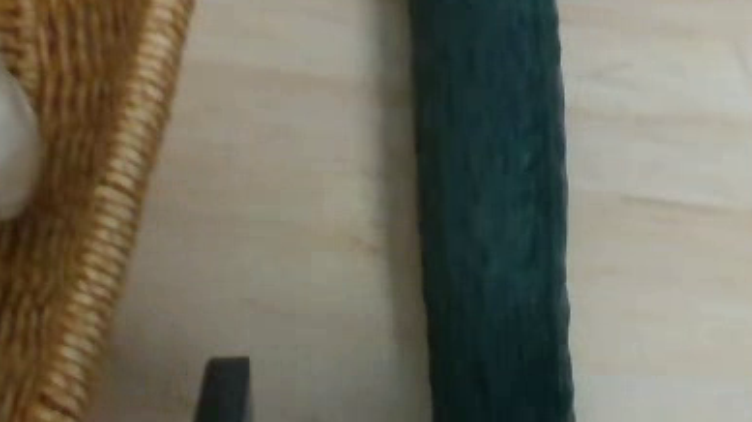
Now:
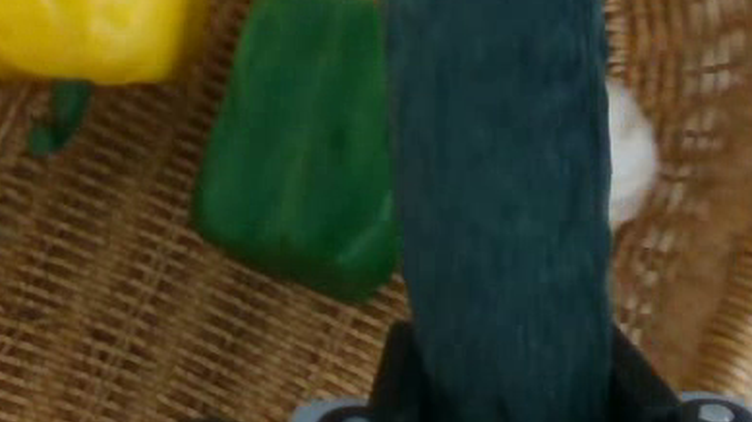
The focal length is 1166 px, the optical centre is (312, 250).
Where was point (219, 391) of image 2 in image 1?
out of view
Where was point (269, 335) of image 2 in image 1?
out of view
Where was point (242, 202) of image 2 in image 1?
out of view
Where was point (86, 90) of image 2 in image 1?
out of view
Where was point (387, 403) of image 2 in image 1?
on the gripper
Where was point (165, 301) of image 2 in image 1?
out of view
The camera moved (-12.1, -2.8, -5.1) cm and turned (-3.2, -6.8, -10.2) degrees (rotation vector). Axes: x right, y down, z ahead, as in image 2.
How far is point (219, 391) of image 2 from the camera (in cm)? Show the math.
Match in image 1: out of view, so can't triangulate
Estimated depth ≈ 35.2 cm
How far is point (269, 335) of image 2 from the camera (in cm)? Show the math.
Match in image 1: out of view, so can't triangulate
Estimated depth ≈ 35.5 cm
